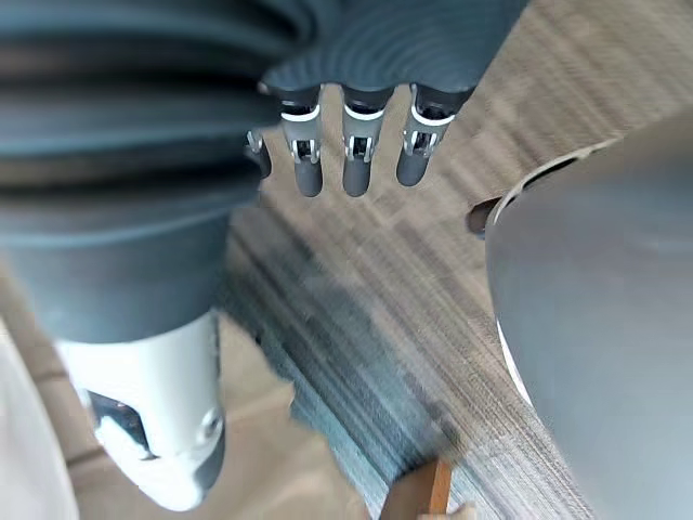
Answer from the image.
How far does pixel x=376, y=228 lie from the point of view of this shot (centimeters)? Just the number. 72.9
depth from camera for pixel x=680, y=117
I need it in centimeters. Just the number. 11.9
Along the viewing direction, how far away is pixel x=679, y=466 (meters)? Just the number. 0.099
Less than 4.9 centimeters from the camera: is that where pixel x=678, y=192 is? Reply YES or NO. NO
